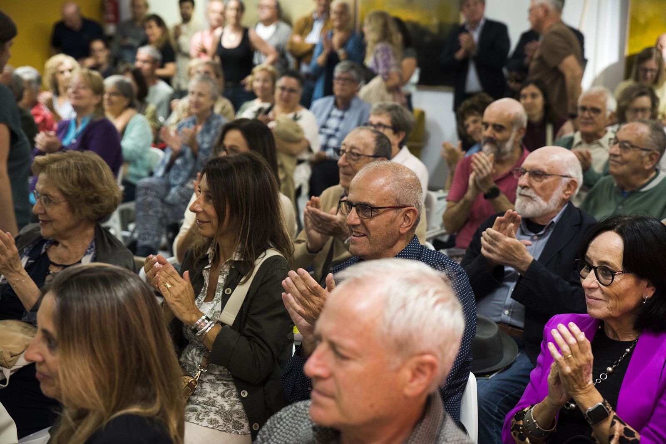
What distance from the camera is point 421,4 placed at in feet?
25.1

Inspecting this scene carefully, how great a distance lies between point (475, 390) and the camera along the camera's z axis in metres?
2.05

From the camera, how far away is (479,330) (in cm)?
261

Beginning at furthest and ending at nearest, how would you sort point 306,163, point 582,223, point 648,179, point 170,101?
point 170,101
point 306,163
point 648,179
point 582,223

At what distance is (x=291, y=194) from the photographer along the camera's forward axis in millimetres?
4508

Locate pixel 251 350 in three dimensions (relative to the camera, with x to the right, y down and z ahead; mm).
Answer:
(-249, 393, 2078)

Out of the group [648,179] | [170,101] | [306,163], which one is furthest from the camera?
[170,101]

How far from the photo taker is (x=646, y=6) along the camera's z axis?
6.51 metres

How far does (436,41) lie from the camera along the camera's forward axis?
7715 millimetres

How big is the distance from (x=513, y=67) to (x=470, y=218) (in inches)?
122

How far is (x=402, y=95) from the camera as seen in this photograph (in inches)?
256

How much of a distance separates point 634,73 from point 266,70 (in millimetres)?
3314

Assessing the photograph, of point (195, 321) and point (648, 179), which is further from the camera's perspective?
point (648, 179)

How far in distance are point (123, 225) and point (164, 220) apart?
136 cm

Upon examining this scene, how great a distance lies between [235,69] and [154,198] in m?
3.29

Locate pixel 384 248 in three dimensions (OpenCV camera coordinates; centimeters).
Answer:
(18, 9, 234)

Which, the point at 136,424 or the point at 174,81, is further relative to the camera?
the point at 174,81

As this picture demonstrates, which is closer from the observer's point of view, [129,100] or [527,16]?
[129,100]

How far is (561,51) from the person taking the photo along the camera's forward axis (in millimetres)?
5711

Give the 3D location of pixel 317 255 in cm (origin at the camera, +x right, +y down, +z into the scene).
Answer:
(-8, 16, 330)

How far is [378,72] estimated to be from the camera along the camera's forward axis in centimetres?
654

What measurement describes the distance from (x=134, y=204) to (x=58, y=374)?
4009 mm

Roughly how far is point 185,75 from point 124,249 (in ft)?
21.4
